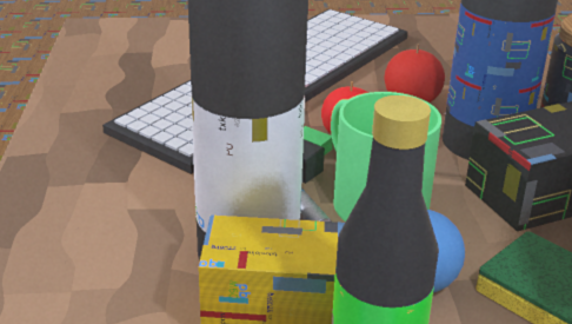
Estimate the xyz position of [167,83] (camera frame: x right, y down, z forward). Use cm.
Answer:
(-14.5, -9.6, 96.8)

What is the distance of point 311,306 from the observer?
1.902 ft

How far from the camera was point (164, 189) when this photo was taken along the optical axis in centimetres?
77.4

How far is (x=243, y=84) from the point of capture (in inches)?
22.21

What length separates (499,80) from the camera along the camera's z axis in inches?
30.64

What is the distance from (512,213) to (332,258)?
9.06 inches

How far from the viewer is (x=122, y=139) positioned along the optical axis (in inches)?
33.11

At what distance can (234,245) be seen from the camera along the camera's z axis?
58.7 centimetres

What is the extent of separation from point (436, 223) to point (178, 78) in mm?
454

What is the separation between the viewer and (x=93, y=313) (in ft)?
2.05

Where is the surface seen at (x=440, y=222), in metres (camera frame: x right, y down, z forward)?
(0.120, 0.046, 0.633)

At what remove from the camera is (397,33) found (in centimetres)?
107.5
